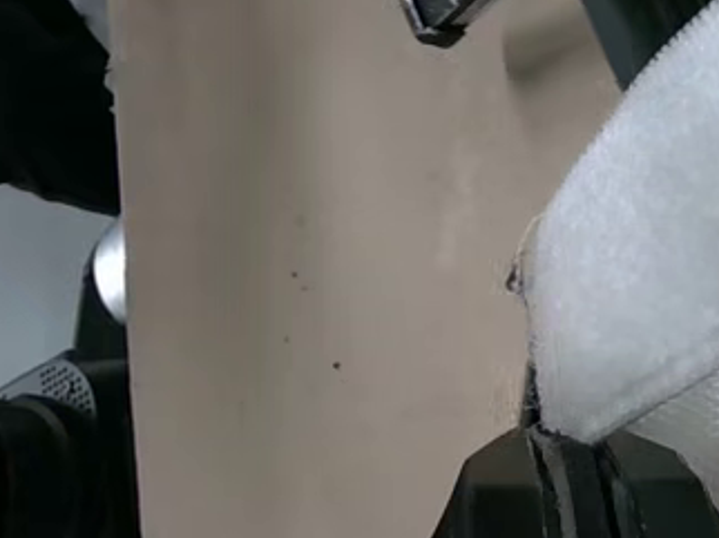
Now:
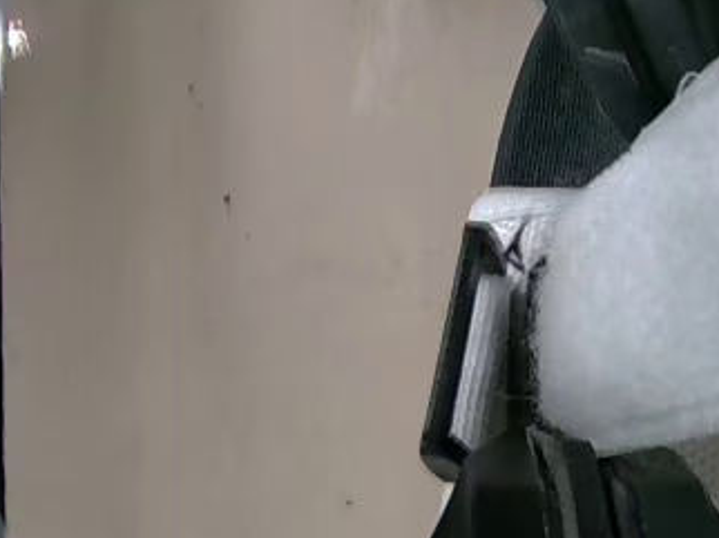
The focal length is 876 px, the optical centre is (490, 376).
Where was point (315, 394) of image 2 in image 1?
hidden
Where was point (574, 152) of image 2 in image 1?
hidden
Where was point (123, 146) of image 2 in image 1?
[242, 323]
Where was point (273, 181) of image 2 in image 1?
[381, 335]
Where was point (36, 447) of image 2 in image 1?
out of view
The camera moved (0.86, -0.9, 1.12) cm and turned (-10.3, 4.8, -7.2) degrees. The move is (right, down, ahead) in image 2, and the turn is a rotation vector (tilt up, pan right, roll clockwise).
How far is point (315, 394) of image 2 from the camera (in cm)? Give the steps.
In image 1: hidden, so can't triangulate
Depth ≈ 20.3 cm
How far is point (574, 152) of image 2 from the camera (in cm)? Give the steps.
In image 1: hidden, so can't triangulate
Depth ≈ 11.5 cm
